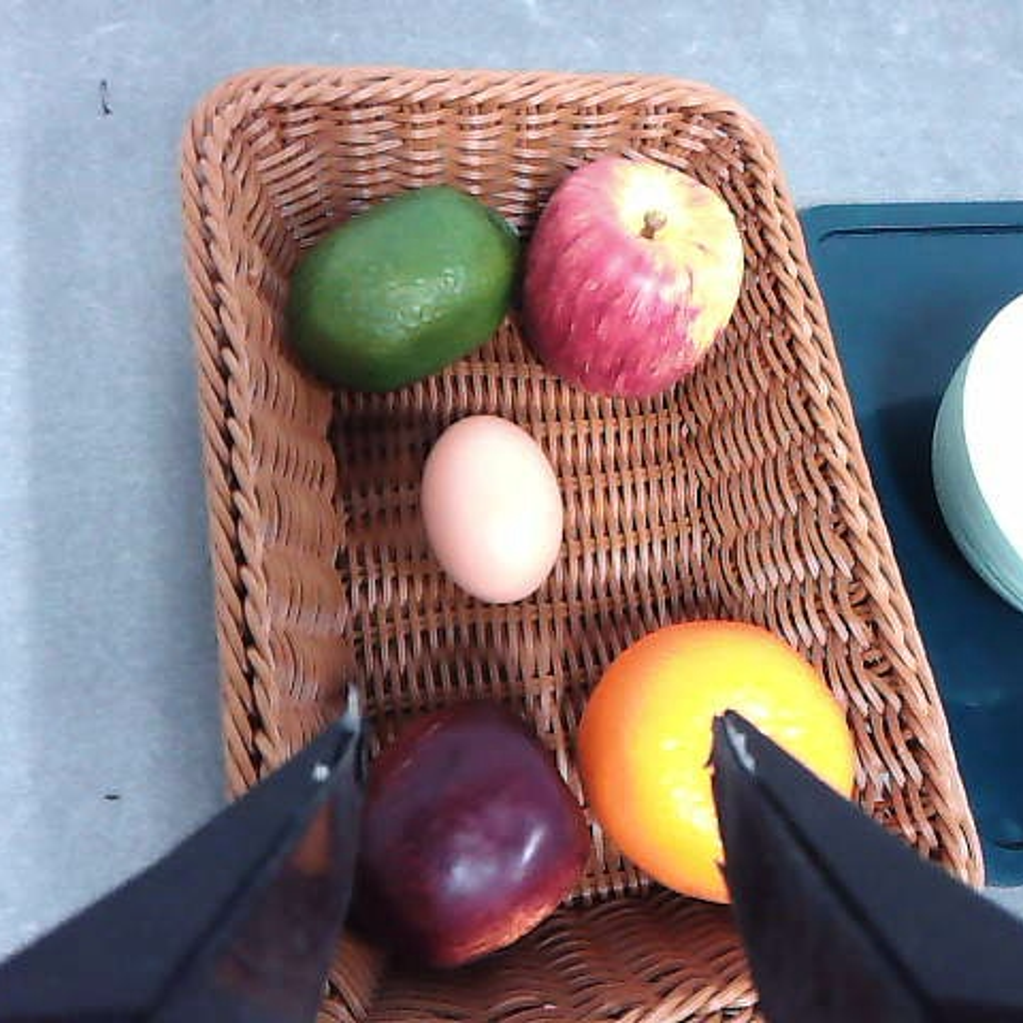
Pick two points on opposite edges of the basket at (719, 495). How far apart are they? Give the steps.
Real span: about 19.7 cm
Edges: (210, 506), (862, 456)
Span in pixels = sqrt((862 - 210)^2 + (506 - 456)^2) = 654 px
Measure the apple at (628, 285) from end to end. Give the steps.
Real span: about 7.5 cm
Edges: (589, 388), (673, 169)
Span in pixels = sqrt((673 - 589)^2 + (388 - 169)^2) = 235 px
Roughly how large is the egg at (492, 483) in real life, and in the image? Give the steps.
Real span: about 5.8 cm
Edges: (492, 416), (492, 602)
Span in pixels = 602 - 416 = 186 px
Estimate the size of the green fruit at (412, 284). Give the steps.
Real span: about 8.1 cm
Edges: (296, 350), (513, 228)
Span in pixels = sqrt((513 - 296)^2 + (350 - 228)^2) = 249 px
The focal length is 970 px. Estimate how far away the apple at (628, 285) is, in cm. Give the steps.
Depth = focal length * real span / span in pixels = 970 * 7.5 / 235 = 31.0 cm
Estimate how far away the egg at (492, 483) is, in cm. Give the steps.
Depth = focal length * real span / span in pixels = 970 * 5.8 / 186 = 30.2 cm
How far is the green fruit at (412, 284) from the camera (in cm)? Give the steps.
Depth = focal length * real span / span in pixels = 970 * 8.1 / 249 = 31.6 cm
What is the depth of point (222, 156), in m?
0.294
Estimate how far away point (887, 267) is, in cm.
41.6
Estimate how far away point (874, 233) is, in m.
0.419
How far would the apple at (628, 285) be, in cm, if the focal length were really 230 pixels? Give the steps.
Depth = focal length * real span / span in pixels = 230 * 7.5 / 235 = 7.3 cm
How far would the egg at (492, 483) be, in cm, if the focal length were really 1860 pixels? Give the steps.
Depth = focal length * real span / span in pixels = 1860 * 5.8 / 186 = 58.0 cm
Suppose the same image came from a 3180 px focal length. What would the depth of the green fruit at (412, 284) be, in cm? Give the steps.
Depth = focal length * real span / span in pixels = 3180 * 8.1 / 249 = 103.4 cm
